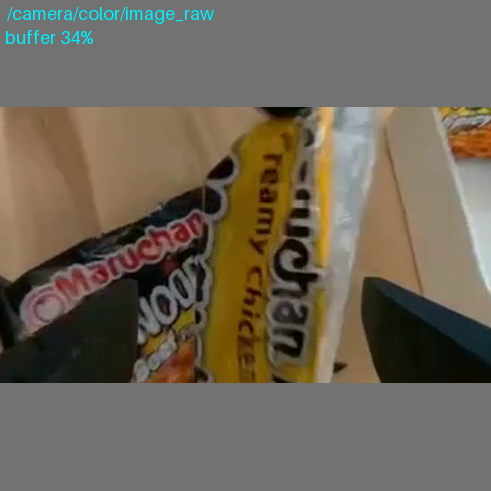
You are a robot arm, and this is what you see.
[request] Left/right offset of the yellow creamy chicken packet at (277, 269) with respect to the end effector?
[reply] 0.3 cm right
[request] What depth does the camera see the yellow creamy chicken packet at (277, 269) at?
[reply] around 9.9 cm
